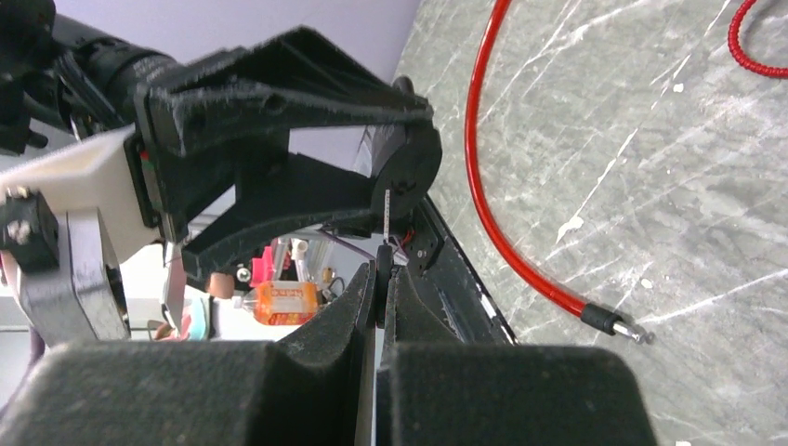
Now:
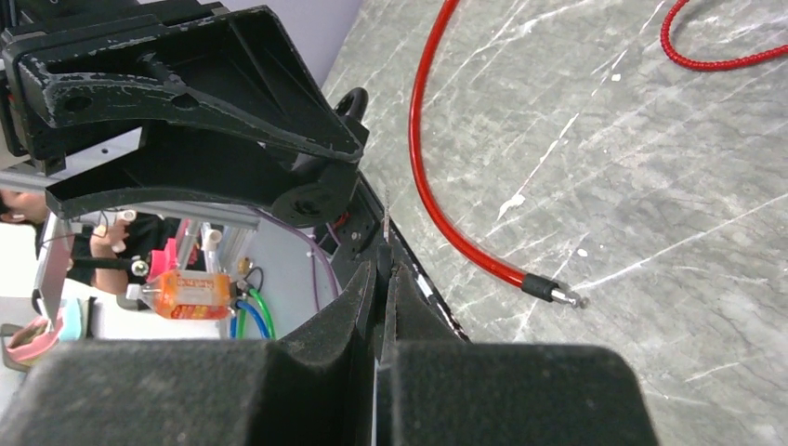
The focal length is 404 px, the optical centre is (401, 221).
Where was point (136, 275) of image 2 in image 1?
[241, 281]
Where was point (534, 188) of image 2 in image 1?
[593, 210]
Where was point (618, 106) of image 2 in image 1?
[681, 120]
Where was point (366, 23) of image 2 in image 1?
[420, 36]
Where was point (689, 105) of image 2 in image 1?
[765, 119]
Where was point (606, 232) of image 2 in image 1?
[672, 263]
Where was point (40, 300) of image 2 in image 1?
[167, 312]
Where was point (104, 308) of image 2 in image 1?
[221, 307]
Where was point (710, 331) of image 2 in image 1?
out of view
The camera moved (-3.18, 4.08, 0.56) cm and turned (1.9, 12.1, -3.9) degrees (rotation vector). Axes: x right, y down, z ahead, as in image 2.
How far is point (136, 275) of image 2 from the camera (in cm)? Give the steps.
Same point in image 1: (241, 281)
Lens distortion: small
Corrected for the turn = (241, 281) rotated by (-1.9, -12.1, 3.9) degrees = (125, 287)
Parallax in y = 287 - 275 = 12 px
Pixels from centre = 287 - 221 = 66 px
Depth = (focal length · move down - pixels from centre · move ahead) / parallax = (404 · 4.08 - 66 · 0.56) / 12 = (1648.32 - 36.96) / 12 = 1611.36 / 12 = 134.3 cm
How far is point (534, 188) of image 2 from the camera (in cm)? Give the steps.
Same point in image 1: (593, 210)
Lens distortion: small
Corrected for the turn = (593, 210) rotated by (-1.9, -12.1, 3.9) degrees = (497, 233)
Parallax in y = 233 - 188 = 45 px
Pixels from centre = 233 - 221 = 12 px
Depth = (focal length · move down - pixels from centre · move ahead) / parallax = (404 · 4.08 - 12 · 0.56) / 45 = (1648.32 - 6.72) / 45 = 1641.6 / 45 = 36.5 cm
